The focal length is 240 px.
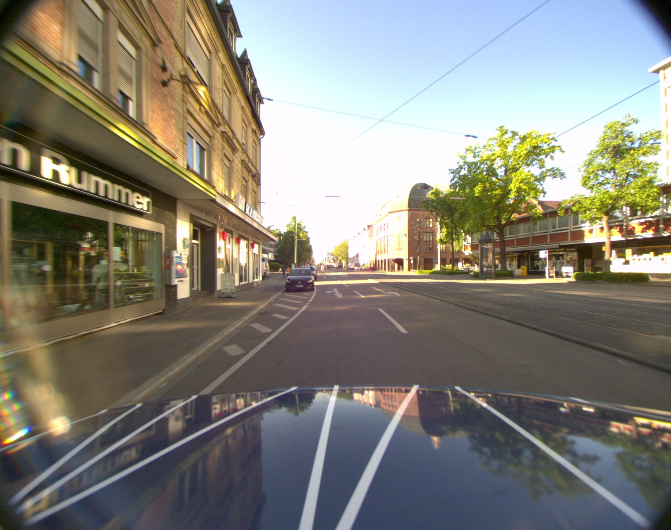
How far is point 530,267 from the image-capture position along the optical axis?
33.0 meters

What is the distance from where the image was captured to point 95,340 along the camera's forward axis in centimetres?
507

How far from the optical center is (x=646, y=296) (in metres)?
11.9

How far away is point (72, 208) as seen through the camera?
14.7 feet

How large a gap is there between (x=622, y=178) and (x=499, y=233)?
39.6 ft

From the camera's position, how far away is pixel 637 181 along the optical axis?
18892 millimetres

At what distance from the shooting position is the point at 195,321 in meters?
7.05

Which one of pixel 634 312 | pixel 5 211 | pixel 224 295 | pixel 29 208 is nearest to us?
pixel 5 211

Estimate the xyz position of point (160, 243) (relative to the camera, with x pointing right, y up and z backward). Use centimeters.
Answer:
(-513, 71, -687)

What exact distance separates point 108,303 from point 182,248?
3.20 m

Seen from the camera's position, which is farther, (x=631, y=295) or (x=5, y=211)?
(x=631, y=295)

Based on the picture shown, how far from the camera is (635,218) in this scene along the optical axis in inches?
834

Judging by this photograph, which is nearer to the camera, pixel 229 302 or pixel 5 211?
pixel 5 211

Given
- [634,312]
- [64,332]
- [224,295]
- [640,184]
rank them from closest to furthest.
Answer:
1. [64,332]
2. [634,312]
3. [224,295]
4. [640,184]

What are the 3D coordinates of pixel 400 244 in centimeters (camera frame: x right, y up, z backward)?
(1676, 607, -6242)

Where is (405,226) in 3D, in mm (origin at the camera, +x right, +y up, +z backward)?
(17948, 10740, -61271)

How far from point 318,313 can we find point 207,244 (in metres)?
6.18

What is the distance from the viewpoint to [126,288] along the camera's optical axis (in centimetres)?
677

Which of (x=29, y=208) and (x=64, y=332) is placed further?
(x=64, y=332)

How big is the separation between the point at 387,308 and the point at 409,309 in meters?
0.77

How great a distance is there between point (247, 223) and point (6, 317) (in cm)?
822

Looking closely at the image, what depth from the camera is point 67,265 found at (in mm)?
6591

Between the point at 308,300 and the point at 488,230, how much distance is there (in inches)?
1218
